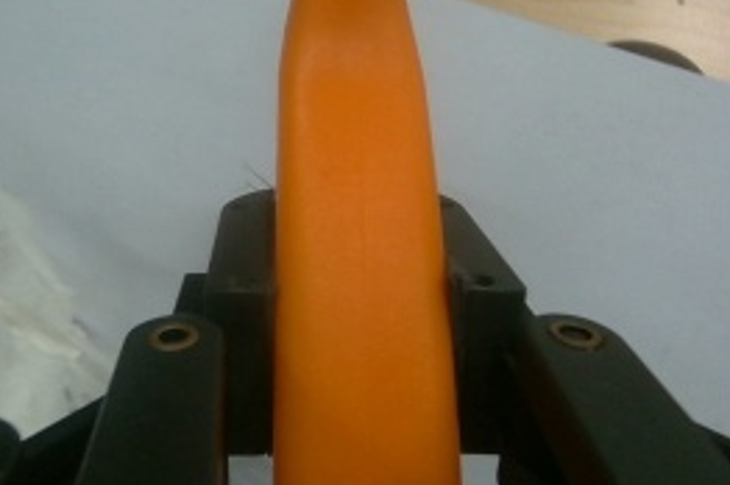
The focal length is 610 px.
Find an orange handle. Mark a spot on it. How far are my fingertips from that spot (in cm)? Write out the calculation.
Where the fingertips would meet: at (331, 241), depth ≈ 11.2 cm
Orange handle: at (369, 450), depth ≈ 7.0 cm
Ahead = object depth − fingertip depth = 7.0 − 11.2 = -4.2 cm
Right of the fingertips ≈ 0.1 cm
Down from the fingertips ≈ 2.2 cm
Straight-line distance = √(ahead² + right² + down²) = √((-4.2)² + 0.1² + 2.2²) = 4.7 cm
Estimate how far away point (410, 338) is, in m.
0.075
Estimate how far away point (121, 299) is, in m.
0.187
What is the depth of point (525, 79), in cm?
23.8
